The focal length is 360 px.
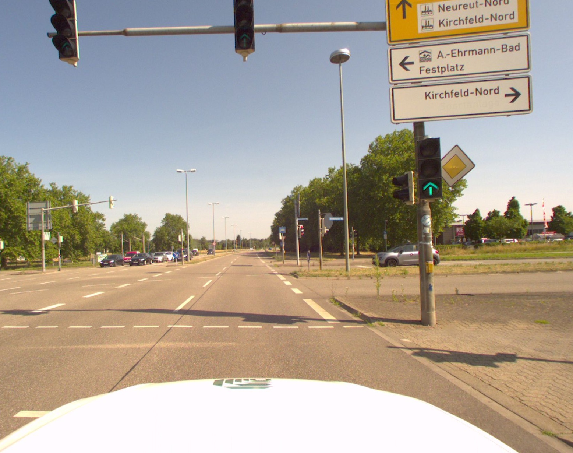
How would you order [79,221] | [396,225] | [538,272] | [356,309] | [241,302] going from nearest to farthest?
[356,309] → [241,302] → [538,272] → [396,225] → [79,221]

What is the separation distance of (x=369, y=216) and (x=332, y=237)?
77.0ft

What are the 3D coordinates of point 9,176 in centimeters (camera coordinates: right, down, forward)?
(-3998, -715, 4675)

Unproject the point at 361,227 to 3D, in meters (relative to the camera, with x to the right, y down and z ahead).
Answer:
(9.33, 0.27, 47.87)

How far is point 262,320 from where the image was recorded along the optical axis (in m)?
7.58

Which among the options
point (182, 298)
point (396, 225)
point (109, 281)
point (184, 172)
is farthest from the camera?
point (396, 225)

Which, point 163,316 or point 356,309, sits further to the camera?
point 356,309

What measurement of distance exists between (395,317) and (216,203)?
205ft

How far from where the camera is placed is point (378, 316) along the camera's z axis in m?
7.74

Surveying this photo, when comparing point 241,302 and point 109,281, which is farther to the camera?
point 109,281

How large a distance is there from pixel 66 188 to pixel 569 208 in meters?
106

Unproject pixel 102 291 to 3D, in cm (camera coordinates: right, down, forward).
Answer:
(-721, 248, 1294)

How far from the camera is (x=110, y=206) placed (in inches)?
1259

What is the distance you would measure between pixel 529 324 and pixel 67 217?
5783 centimetres

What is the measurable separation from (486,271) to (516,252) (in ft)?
92.1

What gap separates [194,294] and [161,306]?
2.65m

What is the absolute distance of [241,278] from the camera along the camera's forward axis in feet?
60.6

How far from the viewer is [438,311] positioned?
27.6 ft

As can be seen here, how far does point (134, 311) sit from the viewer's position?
338 inches

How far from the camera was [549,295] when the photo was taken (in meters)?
10.9

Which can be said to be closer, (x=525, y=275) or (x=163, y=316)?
(x=163, y=316)

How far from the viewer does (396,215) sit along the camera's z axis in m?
44.6

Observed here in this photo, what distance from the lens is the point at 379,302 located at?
9.66 metres
